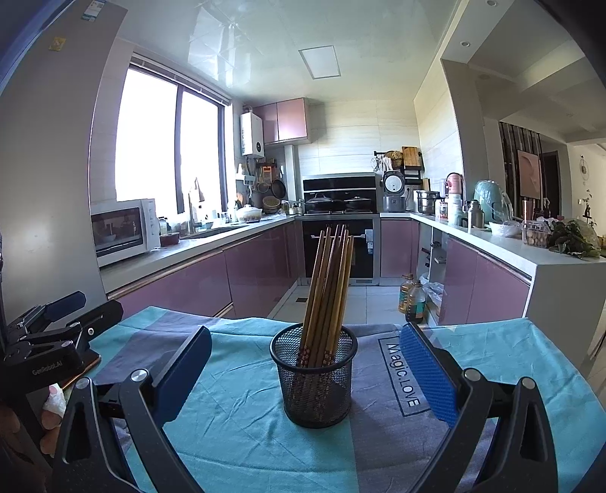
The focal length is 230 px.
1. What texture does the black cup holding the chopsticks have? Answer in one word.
Mesh
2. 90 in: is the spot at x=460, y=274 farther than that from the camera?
nope
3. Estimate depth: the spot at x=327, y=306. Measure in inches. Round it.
10 in
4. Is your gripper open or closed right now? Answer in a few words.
It is open.
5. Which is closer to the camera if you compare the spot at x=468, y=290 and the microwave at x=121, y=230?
the microwave at x=121, y=230
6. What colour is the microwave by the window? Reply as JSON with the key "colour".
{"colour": "white"}
